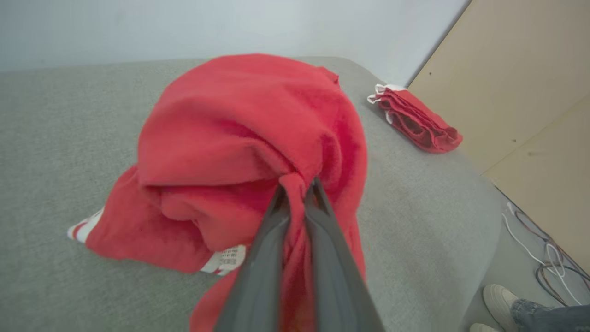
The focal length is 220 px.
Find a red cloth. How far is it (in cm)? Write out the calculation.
Pixel: (422, 126)
Opposite edges: (382, 93), (452, 150)
Size in the image = sqrt((452 - 382)^2 + (150 - 93)^2) = 90 px
Physical size ≈ 14.2 cm
Depth = focal length * physical size / size in the image = 220 * 14.2 / 90 = 34.7 cm
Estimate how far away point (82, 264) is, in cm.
13.4
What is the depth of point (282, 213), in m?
0.08
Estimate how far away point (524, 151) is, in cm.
89.6
